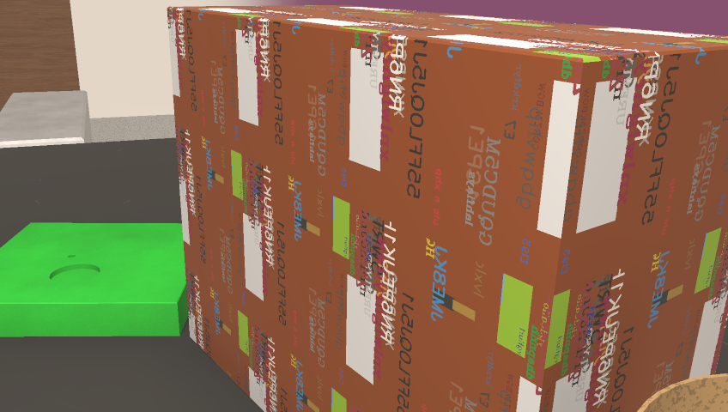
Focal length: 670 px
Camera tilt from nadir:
71°
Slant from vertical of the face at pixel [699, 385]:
2°
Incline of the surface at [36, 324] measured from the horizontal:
90°
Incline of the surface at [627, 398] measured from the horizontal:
90°
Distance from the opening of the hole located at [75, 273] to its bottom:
3 mm
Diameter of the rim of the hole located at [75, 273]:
28 mm
